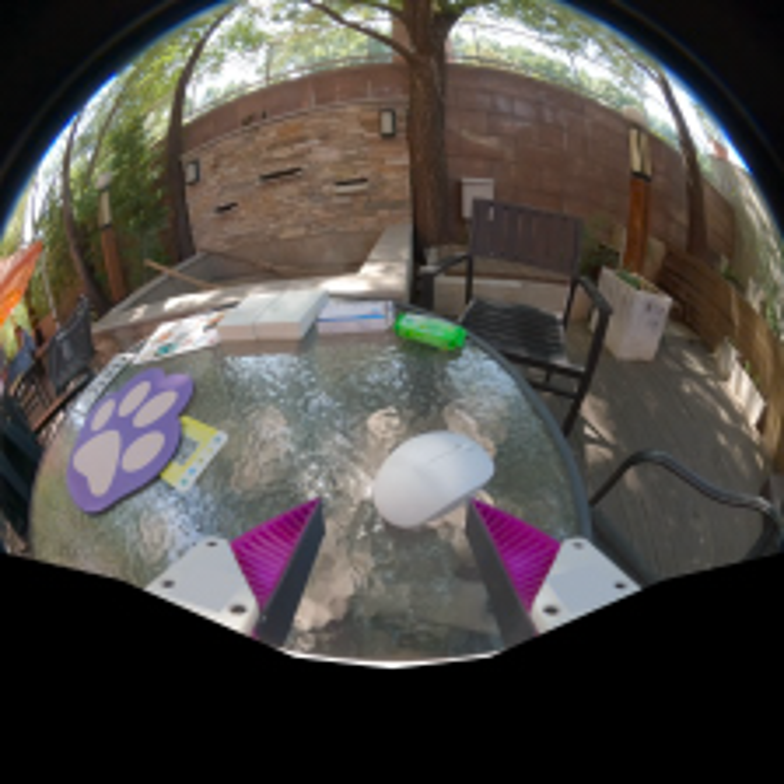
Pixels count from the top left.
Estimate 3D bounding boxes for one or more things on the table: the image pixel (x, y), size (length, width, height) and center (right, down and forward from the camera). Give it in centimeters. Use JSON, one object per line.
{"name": "white computer mouse", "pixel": [432, 474], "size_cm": [8.4, 5.2, 3.9], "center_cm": [2.9, 6.5, 21.3]}

